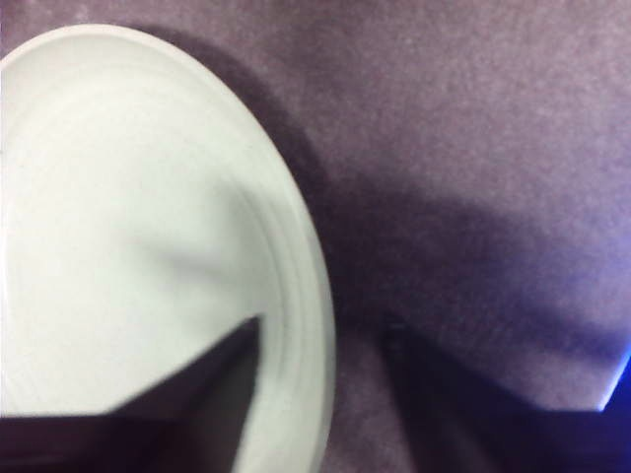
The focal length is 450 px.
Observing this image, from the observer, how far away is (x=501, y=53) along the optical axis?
0.383ft

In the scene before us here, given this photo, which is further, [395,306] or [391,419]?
[395,306]

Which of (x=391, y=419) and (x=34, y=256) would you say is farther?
(x=34, y=256)

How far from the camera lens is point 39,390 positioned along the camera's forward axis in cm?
21.0

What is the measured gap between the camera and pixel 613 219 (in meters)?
0.109

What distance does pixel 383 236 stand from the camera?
0.445 feet

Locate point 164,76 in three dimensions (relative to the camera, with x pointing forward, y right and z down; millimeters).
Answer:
(148, -52, -53)

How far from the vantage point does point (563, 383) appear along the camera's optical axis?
0.389 feet

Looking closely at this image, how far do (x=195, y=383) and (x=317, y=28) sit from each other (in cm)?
10.8

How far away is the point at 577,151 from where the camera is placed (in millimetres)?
111

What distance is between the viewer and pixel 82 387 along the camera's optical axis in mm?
195

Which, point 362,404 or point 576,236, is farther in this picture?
point 362,404

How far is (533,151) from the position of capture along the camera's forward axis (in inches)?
4.55

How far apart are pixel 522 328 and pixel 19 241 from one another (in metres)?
0.209

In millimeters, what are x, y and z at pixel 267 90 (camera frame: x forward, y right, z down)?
(147, -18, -48)

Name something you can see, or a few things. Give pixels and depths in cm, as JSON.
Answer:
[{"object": "plate", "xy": [129, 217], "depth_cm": 17.2}]

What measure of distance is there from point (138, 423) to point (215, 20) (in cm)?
13.8

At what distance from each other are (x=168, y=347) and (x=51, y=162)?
92mm
